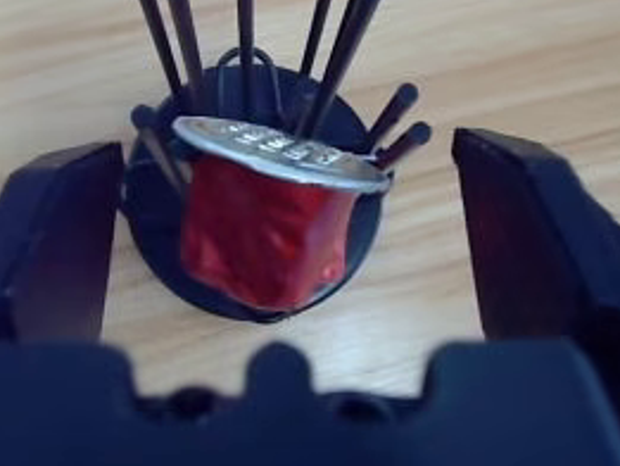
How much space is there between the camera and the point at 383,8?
12.67 inches

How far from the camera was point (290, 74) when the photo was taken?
30.5cm

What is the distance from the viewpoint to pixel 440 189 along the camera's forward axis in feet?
1.042

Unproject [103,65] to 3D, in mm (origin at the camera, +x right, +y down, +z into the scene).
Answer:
(-92, -75, 306)

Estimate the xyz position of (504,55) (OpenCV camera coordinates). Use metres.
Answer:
(0.090, -0.082, 0.326)

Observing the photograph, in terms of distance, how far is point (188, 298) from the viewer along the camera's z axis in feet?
0.974

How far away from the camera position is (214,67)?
1.008 ft

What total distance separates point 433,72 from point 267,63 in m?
0.077

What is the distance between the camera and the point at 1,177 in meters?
0.297

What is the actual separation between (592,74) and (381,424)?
0.311 meters

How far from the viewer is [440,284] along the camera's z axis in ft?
1.029

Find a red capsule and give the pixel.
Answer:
(264,224)

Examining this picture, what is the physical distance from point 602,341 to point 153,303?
23.8 cm

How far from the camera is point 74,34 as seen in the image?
30.6 cm

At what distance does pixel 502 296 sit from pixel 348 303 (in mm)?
198
